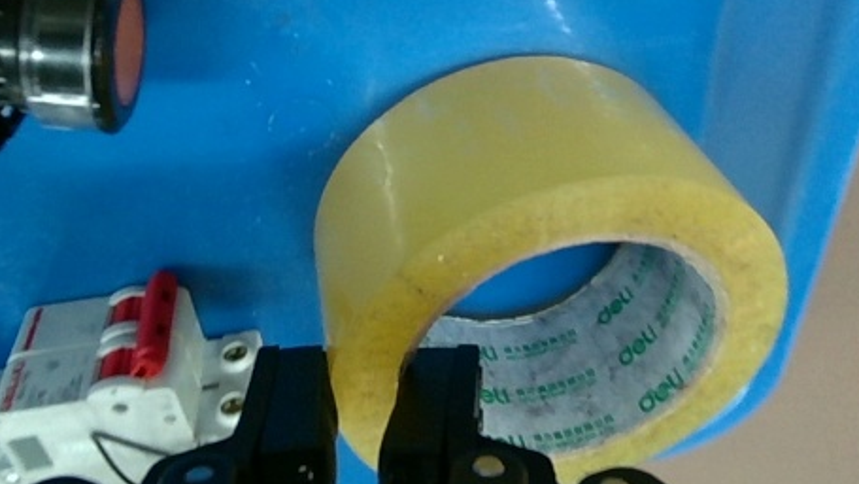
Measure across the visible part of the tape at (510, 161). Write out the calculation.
True span ≈ 9.4 cm
Edges: (324, 301), (774, 238)
Apparent span = √((774 - 324)² + (301 - 238)²) = 454 px
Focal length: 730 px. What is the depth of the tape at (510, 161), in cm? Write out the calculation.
Depth = focal length · true span / apparent span = 730 · 9.4 / 454 = 15.1 cm
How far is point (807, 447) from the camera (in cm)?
32.5
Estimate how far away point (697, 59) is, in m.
0.19
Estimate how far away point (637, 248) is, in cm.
20.4
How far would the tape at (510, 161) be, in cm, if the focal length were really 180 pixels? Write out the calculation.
Depth = focal length · true span / apparent span = 180 · 9.4 / 454 = 3.7 cm
